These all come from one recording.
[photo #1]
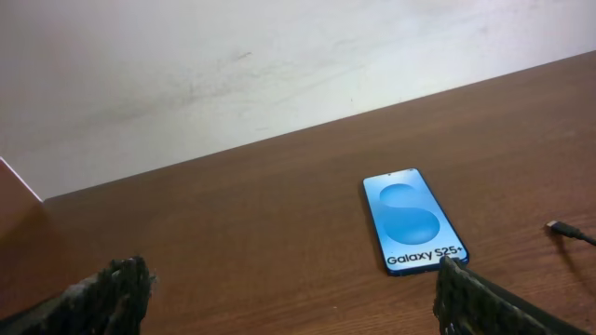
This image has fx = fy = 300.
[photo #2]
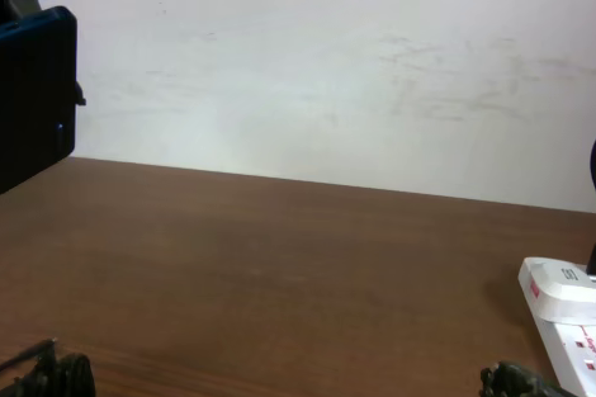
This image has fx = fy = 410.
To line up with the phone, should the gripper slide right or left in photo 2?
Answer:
left
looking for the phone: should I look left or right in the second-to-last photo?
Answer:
right
